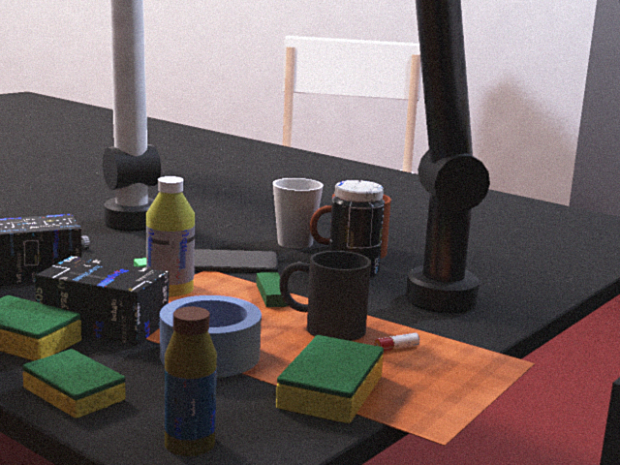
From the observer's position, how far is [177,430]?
30.15 inches

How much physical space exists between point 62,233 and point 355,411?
489 mm

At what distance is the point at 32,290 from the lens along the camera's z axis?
1123 millimetres

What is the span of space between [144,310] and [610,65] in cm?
250.0

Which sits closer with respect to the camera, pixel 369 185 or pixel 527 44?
pixel 369 185

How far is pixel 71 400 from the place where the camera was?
82.0 centimetres

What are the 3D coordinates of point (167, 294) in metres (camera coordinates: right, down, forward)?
(-0.161, 0.069, 1.031)

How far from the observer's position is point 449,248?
1107mm

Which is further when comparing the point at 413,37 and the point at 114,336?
the point at 413,37

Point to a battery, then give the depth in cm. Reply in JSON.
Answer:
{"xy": [398, 341], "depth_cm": 99.5}

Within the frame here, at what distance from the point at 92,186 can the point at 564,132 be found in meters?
2.753

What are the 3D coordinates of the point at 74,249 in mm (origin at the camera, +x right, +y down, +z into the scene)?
(-298, 21, 1156)

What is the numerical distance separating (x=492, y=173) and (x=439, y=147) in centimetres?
300.4

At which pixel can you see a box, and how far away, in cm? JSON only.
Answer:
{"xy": [107, 296], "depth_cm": 97.4}

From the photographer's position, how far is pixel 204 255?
1.258 m

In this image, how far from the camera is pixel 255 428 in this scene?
0.822 metres

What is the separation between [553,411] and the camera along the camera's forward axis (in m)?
2.344

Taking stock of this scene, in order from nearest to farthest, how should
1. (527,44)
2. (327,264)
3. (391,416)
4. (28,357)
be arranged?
(391,416) < (28,357) < (327,264) < (527,44)

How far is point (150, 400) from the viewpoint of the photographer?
863mm
